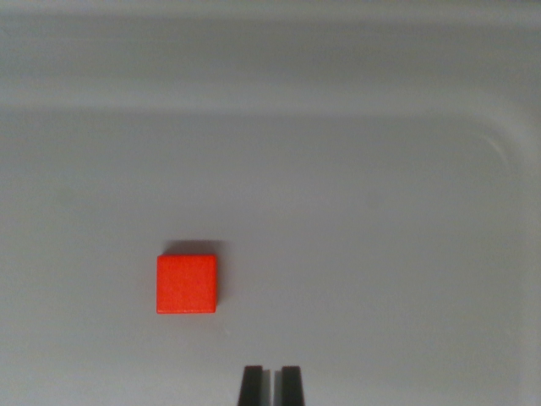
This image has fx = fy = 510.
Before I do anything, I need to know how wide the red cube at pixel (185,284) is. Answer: About 2 inches
